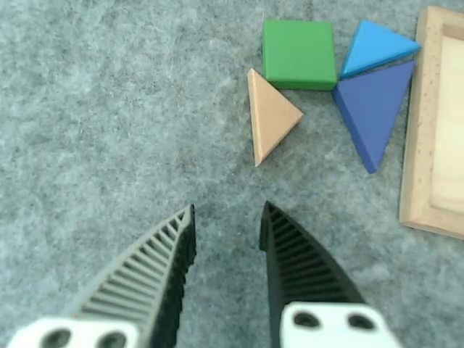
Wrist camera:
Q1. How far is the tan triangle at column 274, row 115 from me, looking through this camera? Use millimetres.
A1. The camera is 153 millimetres from the tan triangle at column 274, row 115.

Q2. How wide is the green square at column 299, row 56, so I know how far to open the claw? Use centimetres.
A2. Something like 3.5 centimetres.

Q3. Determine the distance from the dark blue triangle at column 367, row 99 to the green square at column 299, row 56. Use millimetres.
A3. 40 millimetres or so.

